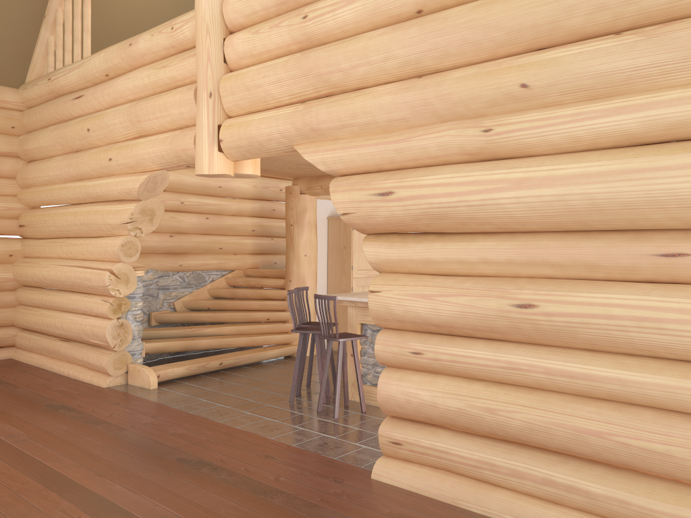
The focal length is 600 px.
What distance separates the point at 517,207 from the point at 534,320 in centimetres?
76

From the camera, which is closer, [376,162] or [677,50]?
[677,50]

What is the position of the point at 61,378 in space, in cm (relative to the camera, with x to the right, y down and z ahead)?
(-392, 166, 827)

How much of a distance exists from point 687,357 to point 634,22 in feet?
6.67

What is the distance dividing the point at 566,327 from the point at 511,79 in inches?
66.6

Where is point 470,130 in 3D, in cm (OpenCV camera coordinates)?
(90, -93, 432)

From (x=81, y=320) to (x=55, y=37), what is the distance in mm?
4426

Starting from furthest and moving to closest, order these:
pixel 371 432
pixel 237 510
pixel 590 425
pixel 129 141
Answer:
pixel 129 141, pixel 371 432, pixel 237 510, pixel 590 425

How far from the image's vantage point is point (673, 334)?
3392 mm

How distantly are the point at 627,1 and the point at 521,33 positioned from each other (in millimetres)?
680

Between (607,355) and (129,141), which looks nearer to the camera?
(607,355)

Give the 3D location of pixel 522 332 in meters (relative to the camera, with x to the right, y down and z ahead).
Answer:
(1.19, 0.49, 4.03)

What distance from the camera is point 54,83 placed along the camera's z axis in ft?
29.1

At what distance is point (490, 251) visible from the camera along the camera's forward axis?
4.26m

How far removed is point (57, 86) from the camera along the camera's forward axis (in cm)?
884

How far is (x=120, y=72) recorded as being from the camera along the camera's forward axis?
7827 mm

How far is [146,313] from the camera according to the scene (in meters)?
9.53

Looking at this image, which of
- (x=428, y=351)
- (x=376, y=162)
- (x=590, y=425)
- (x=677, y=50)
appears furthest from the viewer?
(x=376, y=162)

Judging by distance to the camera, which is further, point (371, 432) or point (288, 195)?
point (288, 195)

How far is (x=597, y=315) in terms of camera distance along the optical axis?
366 centimetres

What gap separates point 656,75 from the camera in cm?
350

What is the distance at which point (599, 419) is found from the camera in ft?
12.1

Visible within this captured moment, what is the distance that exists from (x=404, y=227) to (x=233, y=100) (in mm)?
2514
